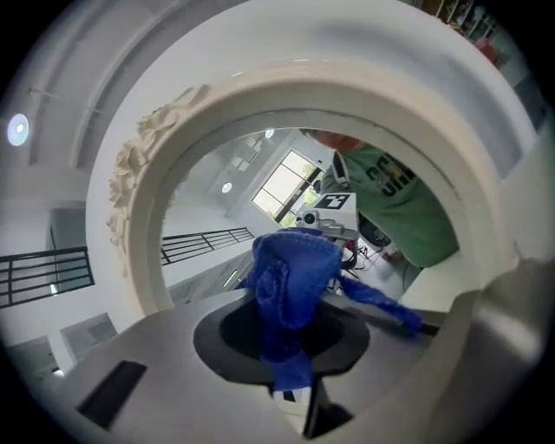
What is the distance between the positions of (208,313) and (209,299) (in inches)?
0.52

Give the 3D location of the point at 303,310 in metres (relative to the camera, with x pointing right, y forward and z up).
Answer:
(0.017, 0.075, -0.058)

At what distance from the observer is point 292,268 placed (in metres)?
0.08

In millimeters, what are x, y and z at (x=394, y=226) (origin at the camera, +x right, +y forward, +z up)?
(479, 430, -22)

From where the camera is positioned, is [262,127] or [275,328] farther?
[262,127]

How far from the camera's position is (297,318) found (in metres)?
0.07

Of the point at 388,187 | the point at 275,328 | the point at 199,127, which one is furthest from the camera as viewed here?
the point at 388,187

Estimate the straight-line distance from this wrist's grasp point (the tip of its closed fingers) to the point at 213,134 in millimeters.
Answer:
167

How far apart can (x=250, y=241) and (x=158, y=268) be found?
5.28 meters

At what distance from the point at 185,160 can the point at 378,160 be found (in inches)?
20.74

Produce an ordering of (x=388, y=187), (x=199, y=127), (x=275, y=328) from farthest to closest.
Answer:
(x=388, y=187) → (x=199, y=127) → (x=275, y=328)

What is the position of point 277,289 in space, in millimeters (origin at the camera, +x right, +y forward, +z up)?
(0, 78, -43)

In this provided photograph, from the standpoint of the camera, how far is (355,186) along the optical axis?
47.5 centimetres

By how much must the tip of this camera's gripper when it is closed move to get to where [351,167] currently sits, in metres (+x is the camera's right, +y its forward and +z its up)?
(0.284, 0.340, 0.263)

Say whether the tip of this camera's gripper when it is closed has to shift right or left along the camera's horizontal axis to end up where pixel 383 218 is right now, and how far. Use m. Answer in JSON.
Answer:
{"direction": "right", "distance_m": 0.426}

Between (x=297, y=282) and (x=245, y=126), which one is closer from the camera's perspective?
(x=297, y=282)

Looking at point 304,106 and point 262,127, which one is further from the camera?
point 262,127

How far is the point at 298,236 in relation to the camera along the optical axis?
0.289 feet

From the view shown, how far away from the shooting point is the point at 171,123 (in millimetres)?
93

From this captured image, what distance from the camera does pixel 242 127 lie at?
0.380 feet

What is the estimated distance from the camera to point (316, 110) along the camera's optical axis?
9.1cm

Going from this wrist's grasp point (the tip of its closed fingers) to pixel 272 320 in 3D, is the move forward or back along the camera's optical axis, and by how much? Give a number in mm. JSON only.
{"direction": "back", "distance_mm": 33}

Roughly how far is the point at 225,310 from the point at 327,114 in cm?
16.7

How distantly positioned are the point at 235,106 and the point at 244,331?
0.18m

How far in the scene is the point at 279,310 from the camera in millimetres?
75

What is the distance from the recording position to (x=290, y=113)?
0.10 meters

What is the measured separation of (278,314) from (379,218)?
57.8 cm
